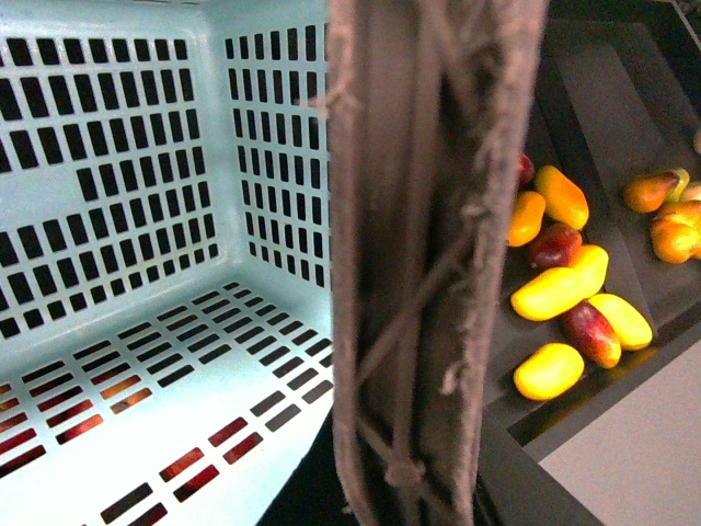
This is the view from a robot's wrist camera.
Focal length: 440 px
(1) Is it the surface at 527,469 or the surface at 248,445 that's closer to the camera?
Solution: surface at 527,469
(2) What depth would a depth sensor at the camera report for the surface at 256,306 (cm)?
Solution: 34.0
(3) Depth reading at the surface at 170,384 (cm)?
Solution: 28.0
(4) how far is the surface at 170,384 from the surface at 171,425 in real life
Use cm.
Solution: 3.0
(5) Say whether the surface at 171,425 sits closer to the lens than the surface at 600,352 does. True or false?
Solution: true
